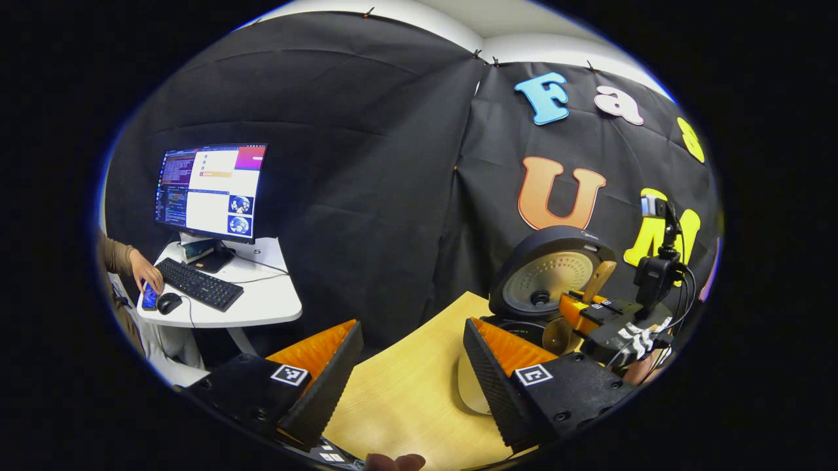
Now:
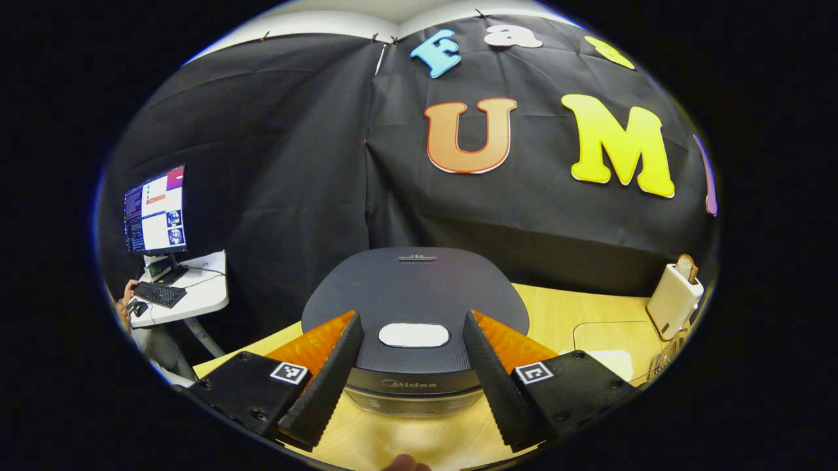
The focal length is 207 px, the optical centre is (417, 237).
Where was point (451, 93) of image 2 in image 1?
[550, 148]
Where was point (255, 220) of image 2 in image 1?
[324, 219]
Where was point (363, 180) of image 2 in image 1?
[444, 205]
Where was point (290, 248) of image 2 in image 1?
[354, 255]
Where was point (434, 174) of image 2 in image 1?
[519, 225]
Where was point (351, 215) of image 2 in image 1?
[424, 236]
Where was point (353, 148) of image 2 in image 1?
[443, 172]
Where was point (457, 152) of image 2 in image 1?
[545, 212]
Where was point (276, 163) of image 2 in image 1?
[363, 166]
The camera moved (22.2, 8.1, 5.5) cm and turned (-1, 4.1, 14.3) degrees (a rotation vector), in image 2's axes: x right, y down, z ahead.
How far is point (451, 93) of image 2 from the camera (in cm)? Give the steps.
In image 1: (550, 148)
Lens distortion: too large to triangulate
Estimated depth ≈ 53.1 cm
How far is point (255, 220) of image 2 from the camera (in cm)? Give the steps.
In image 1: (324, 219)
Lens distortion: too large to triangulate
Estimated depth ≈ 60.5 cm
